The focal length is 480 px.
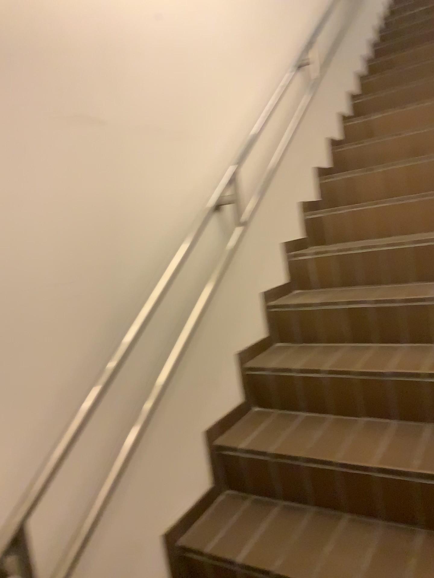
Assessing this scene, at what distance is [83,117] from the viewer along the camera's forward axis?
1.25 m

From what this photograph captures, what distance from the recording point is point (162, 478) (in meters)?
1.41

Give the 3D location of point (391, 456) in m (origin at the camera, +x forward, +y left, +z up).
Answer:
(1.36, -0.50, -0.49)

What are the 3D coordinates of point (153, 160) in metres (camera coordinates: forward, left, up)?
(1.50, 0.19, 0.38)

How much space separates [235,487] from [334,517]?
355 millimetres

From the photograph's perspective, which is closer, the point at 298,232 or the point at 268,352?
the point at 268,352

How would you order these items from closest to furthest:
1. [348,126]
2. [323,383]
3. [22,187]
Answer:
1. [22,187]
2. [323,383]
3. [348,126]

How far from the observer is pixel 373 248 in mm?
2047

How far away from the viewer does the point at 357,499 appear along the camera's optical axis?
138 centimetres

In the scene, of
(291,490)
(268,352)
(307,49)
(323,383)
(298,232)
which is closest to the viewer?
(291,490)

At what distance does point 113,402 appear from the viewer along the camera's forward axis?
1286 millimetres

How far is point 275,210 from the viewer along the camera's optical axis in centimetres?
224

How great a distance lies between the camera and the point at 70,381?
1.14 meters

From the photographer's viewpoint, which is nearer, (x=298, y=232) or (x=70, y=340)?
(x=70, y=340)

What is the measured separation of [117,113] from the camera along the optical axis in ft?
4.49

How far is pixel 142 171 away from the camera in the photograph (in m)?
1.45

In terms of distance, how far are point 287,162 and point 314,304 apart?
2.74 ft

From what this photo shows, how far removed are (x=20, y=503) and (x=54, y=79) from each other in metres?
0.97

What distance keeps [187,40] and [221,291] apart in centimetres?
91

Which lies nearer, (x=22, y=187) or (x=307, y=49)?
(x=22, y=187)

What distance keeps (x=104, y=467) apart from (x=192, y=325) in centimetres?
52

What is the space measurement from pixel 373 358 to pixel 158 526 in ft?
2.94

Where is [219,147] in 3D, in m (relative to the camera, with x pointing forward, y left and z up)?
(1.85, -0.01, 0.52)
